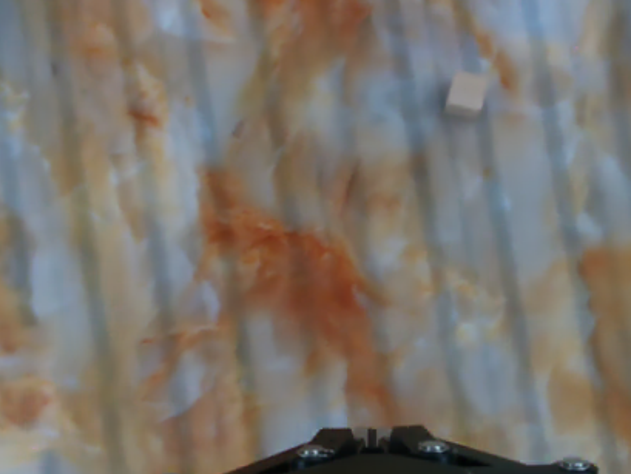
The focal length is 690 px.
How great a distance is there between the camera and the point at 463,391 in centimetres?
39.6

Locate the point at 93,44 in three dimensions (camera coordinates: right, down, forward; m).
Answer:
(-0.131, -0.114, 0.434)

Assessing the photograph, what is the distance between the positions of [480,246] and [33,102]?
10.98 inches

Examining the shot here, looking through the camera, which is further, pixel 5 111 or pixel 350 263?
pixel 5 111

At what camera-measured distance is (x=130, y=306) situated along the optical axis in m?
0.420

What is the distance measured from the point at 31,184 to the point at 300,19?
187 millimetres

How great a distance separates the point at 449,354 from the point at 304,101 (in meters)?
0.172

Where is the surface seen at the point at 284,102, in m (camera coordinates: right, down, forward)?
(-0.018, -0.080, 0.420)

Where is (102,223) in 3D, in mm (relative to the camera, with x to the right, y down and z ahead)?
(-125, -8, 426)

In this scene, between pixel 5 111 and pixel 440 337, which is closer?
pixel 440 337

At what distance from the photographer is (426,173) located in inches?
16.07

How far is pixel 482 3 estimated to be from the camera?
41.2 centimetres

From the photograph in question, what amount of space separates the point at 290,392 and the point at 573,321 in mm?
169

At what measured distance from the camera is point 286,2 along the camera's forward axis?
424mm

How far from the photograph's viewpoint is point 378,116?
41.4cm

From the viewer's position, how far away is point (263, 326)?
1.347ft

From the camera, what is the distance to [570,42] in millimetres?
405

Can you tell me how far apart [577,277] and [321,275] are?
0.491 feet

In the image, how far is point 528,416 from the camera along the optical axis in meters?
0.391

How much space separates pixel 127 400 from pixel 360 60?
0.792ft
